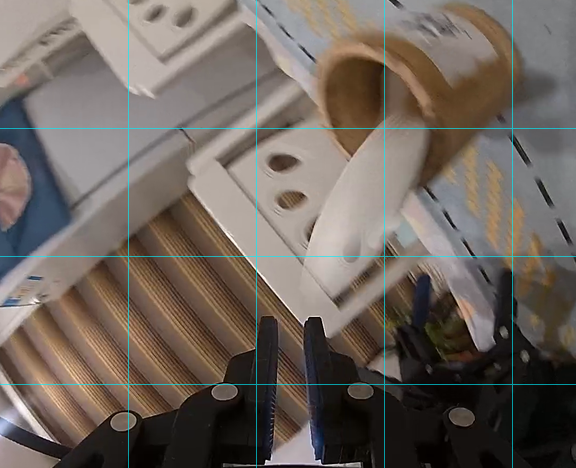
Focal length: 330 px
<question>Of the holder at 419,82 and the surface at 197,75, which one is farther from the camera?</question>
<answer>It's the surface at 197,75.</answer>
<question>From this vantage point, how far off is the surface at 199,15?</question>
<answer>Somewhere near 43.3 cm.</answer>
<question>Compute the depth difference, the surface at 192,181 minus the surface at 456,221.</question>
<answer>18.2 cm.</answer>
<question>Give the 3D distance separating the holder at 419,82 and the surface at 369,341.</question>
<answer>159.3 cm or so.</answer>
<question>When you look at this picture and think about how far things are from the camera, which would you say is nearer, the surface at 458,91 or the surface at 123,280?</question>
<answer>The surface at 458,91 sits closer.</answer>
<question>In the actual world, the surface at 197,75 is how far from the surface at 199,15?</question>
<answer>That's roughly 52.8 cm.</answer>
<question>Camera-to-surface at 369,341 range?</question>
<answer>Roughly 155.2 cm.</answer>
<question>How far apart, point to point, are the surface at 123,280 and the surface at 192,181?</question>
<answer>107.8 cm</answer>
